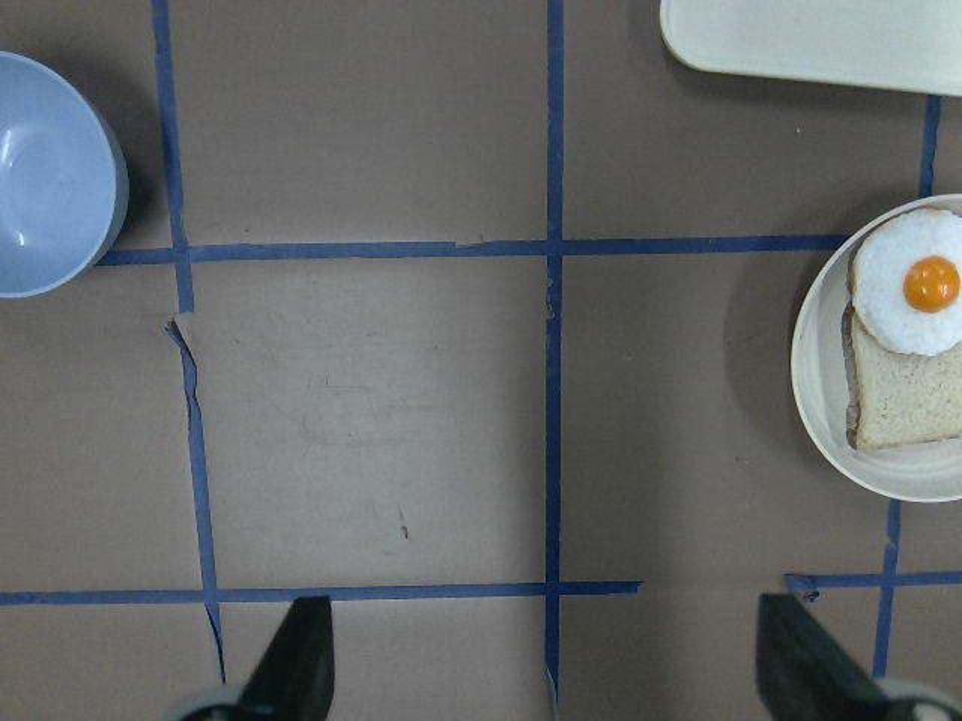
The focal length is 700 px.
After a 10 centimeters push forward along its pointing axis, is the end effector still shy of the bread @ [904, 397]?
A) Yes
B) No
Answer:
A)
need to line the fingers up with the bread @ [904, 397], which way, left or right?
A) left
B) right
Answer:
B)
